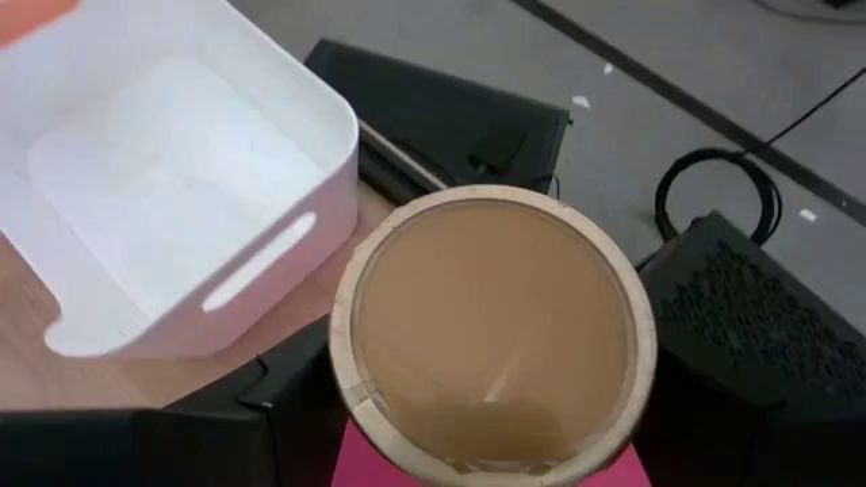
please estimate depth for the white bin at (179, 137)
Use a full sentence.

Along the camera's viewing axis, the white bin at (179, 137) is 26.5 cm out.

How big is the sideways gap from the hand to the white bin at (179, 137), and which way? Use a full sentence.

The arm's lateral step to align the jaws with the white bin at (179, 137) is 16.7 cm to the left.

